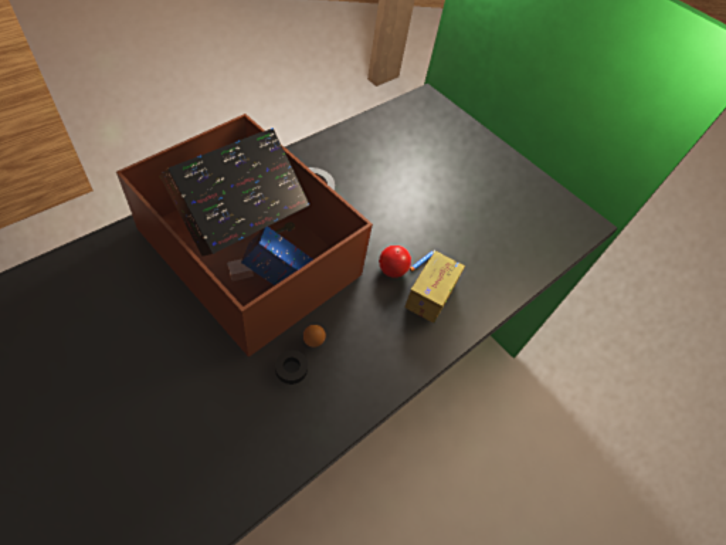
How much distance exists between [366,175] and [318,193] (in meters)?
0.271

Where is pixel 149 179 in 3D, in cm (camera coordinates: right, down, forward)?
(-43.4, -18.9, 101.7)

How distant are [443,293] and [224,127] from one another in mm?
577

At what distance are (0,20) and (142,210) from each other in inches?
40.07

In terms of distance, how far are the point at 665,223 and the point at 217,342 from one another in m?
2.243

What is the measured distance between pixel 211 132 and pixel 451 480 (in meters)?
1.241

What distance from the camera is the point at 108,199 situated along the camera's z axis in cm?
206.2

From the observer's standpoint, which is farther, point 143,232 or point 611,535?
point 611,535

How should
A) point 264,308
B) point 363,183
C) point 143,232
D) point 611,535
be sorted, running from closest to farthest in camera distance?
point 264,308 < point 143,232 < point 363,183 < point 611,535

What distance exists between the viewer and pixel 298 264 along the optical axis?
38.88 inches

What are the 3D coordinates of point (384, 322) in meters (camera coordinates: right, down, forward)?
(0.044, 0.103, 1.032)

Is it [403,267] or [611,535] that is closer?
[403,267]

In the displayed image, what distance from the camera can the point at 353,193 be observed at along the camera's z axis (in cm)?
123.0

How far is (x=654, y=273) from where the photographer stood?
2.196 m

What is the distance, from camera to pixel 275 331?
3.162 ft

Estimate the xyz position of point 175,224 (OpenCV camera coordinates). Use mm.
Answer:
(-415, -105, 1105)

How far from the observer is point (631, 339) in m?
1.981

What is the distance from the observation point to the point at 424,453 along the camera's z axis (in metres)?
1.629

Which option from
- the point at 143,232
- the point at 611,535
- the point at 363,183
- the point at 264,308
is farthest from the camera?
the point at 611,535

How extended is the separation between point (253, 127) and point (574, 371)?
1453 mm

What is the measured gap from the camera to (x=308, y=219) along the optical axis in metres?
1.127

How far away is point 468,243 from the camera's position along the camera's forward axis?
1183 mm

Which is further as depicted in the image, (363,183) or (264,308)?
(363,183)
